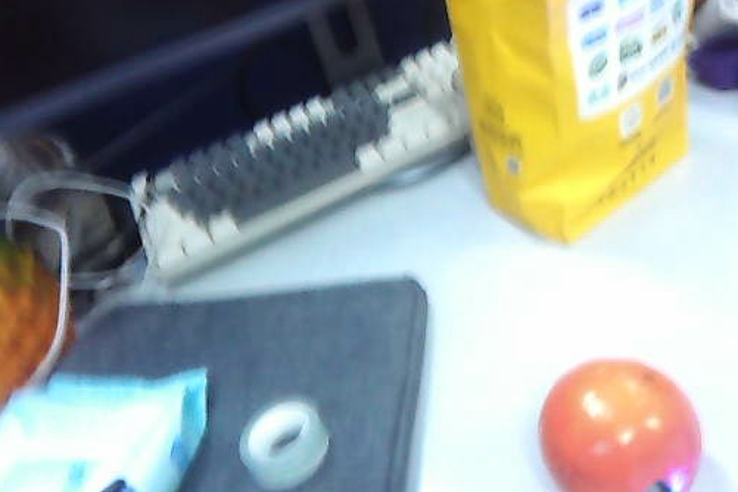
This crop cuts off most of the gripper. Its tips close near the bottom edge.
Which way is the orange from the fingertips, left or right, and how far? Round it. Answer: right 8 cm
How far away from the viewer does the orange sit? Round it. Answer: about 30 cm
